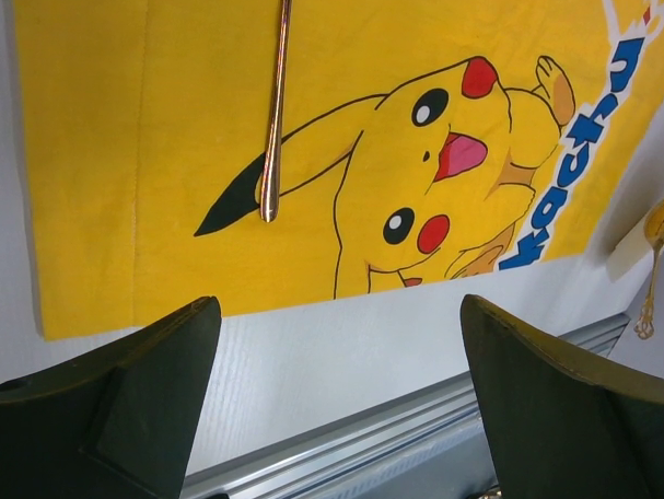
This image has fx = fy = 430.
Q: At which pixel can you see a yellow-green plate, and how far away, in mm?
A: I can't tell, because I don't see any yellow-green plate.
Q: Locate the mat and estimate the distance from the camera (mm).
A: (x=113, y=152), 188 millimetres
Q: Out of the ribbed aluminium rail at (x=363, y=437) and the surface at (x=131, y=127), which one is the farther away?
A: the ribbed aluminium rail at (x=363, y=437)
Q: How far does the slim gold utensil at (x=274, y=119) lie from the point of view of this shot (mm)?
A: 221 millimetres
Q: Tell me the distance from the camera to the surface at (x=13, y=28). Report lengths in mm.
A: 151 millimetres
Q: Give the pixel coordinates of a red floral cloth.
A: I can't spot any red floral cloth.
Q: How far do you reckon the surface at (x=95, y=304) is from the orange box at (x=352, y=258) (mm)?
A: I can't tell, because I don't see any orange box.
